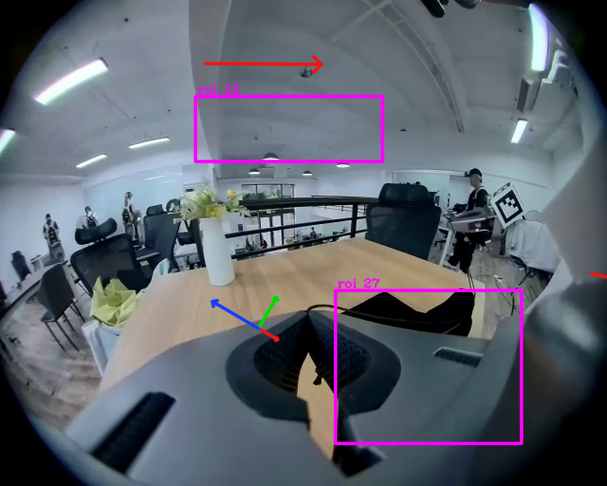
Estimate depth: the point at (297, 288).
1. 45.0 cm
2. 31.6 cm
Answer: 1. 45.0 cm
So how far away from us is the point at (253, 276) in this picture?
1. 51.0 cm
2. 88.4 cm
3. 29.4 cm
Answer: 1. 51.0 cm
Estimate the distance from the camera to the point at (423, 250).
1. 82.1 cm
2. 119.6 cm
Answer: 1. 82.1 cm
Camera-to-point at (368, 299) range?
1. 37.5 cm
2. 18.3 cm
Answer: 1. 37.5 cm
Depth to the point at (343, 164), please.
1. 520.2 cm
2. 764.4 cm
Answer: 1. 520.2 cm
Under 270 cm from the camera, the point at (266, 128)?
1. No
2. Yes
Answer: 1. No
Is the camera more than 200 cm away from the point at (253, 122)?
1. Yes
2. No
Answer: 1. Yes
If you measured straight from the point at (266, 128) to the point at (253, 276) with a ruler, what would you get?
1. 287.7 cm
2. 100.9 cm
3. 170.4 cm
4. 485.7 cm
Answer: 4. 485.7 cm
